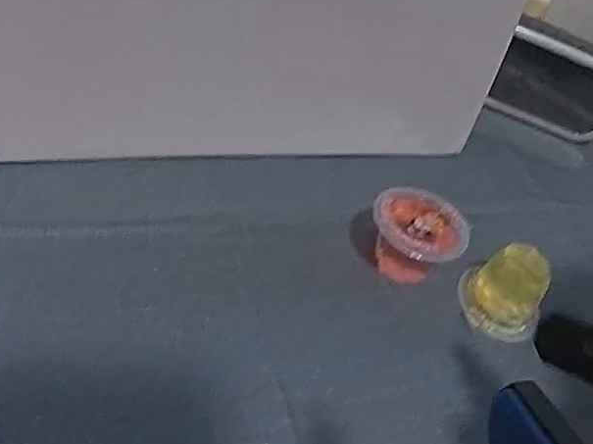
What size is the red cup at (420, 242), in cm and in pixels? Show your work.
Actual size ≈ 4.4 cm
Endpoints: (420, 189), (420, 281)
Size in the image = 281 − 189 = 92 px
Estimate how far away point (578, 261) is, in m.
0.31
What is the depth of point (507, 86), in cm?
41.1
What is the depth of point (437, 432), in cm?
22.0
